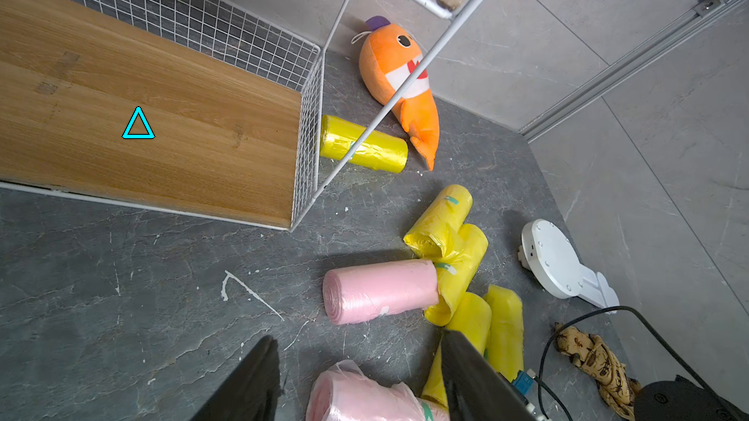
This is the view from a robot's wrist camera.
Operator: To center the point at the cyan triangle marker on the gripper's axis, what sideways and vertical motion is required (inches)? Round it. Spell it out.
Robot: Left eight inches / up one inch
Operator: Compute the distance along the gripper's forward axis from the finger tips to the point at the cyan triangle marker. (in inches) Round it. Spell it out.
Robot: Eight inches
